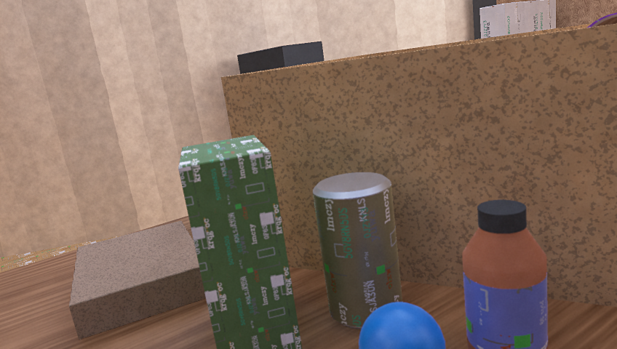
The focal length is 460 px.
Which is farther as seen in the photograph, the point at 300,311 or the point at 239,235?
the point at 300,311

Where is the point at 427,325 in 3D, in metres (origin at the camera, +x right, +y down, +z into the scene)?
(0.077, 0.097, 0.294)

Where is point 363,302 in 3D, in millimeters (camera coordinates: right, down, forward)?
(45, 105, 374)

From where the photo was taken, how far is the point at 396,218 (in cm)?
43.9

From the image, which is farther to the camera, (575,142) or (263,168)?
(575,142)

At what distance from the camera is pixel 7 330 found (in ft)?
1.536

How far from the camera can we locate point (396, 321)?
29.3 centimetres

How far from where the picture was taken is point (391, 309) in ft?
0.997

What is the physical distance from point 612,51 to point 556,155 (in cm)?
8.3

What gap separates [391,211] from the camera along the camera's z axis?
1.220ft

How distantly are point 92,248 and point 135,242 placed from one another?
0.055m

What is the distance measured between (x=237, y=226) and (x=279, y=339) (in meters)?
0.100

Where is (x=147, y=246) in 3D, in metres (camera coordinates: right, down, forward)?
(-0.192, 0.086, 0.543)

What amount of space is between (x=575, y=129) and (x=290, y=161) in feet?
0.851

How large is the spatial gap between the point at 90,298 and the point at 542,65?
1.443 feet

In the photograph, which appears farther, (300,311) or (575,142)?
(300,311)

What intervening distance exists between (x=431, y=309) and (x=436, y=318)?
0.014m

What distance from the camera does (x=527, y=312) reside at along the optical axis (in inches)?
11.54

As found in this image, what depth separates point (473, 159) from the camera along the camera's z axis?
1.275ft

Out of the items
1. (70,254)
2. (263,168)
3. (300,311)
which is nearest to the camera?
(263,168)

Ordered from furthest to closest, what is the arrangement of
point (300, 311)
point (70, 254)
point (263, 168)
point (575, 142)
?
point (70, 254)
point (300, 311)
point (575, 142)
point (263, 168)

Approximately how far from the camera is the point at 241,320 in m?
0.347

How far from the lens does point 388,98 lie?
0.409m
